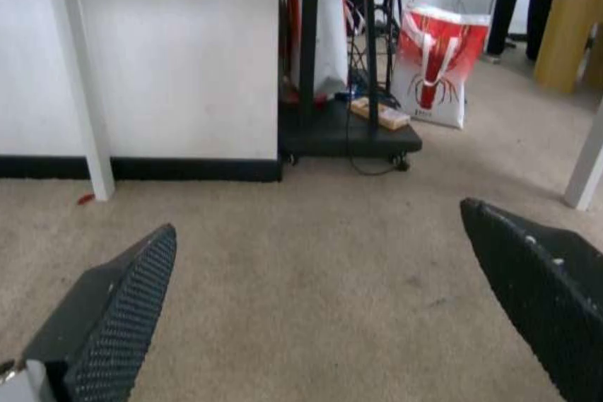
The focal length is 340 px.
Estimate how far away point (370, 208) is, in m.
0.85
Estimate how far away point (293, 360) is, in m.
0.52
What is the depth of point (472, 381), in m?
0.51
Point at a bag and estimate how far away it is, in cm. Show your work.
Pixel: (441, 42)
Endpoints: (396, 57), (470, 71)
Size in the image = √((470 − 396)² + (71 − 57)²) = 75 px
True size ≈ 25.9 cm
Distance = focal length × true size ÷ size in the image = 340 × 25.9 ÷ 75 = 117.4 cm
